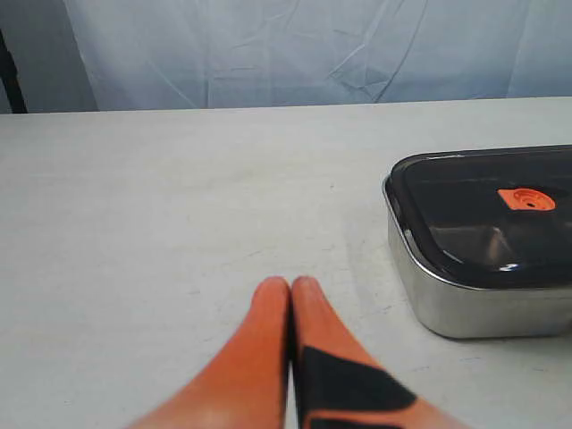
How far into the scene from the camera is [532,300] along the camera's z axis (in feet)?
0.910

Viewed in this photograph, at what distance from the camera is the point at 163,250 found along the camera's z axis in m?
0.402

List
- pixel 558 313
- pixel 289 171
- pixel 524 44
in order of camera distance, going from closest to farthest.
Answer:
pixel 558 313
pixel 289 171
pixel 524 44

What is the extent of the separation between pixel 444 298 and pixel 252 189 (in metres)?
0.252

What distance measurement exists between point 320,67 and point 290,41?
63 mm

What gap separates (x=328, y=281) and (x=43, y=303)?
22.9 cm

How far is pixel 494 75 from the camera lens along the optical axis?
723 millimetres

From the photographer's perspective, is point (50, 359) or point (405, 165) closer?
point (50, 359)

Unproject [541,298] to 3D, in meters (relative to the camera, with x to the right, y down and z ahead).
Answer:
(0.159, 0.065, 0.276)

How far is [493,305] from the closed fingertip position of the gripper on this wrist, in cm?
21.0

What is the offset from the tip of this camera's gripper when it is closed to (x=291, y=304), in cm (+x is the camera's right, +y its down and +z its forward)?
(0.0, -0.7, -2.0)

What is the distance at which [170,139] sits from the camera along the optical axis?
59.1cm

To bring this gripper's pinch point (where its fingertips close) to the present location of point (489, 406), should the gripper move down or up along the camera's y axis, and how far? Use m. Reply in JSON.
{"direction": "down", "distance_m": 0.099}

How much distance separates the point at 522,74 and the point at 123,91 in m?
0.656

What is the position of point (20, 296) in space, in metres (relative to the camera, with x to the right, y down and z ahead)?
(-0.214, 0.082, 0.360)

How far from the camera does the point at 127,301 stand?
352mm

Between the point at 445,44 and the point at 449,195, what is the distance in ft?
1.451

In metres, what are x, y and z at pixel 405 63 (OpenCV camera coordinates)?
(0.193, -0.211, 0.709)

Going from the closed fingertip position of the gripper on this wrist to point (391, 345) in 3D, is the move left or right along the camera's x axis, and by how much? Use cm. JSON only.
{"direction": "right", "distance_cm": 7.4}

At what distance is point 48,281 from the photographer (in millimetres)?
374

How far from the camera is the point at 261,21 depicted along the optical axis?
2.211ft

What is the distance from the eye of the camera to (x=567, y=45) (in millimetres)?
694

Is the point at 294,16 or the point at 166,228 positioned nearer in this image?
the point at 166,228

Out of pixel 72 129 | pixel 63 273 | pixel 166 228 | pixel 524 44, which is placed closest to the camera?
pixel 63 273

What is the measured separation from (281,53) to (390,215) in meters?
0.432

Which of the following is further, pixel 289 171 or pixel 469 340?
pixel 289 171

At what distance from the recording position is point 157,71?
0.723m
